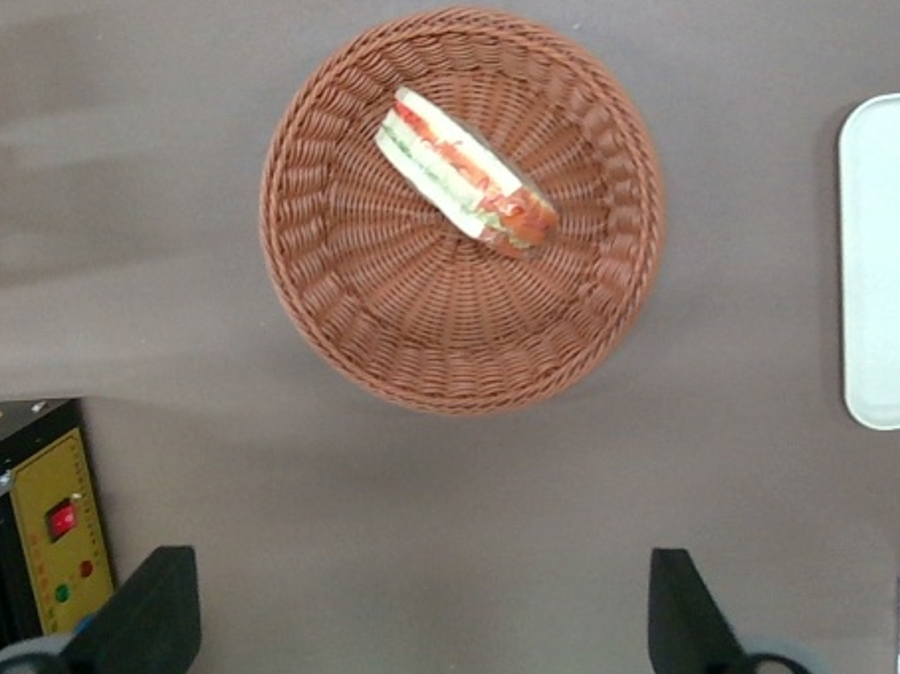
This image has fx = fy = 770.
1. If you resized a life-size image of the sandwich to match the actual dimensions of the round reddish-brown wicker basket @ (345,284), would you be shrinking it? Format: JSON
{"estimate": "no"}
2. Which would leave less of the scene visible when the robot holds it up to its camera, the round reddish-brown wicker basket @ (345,284) or the sandwich? Format: JSON
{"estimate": "the round reddish-brown wicker basket"}
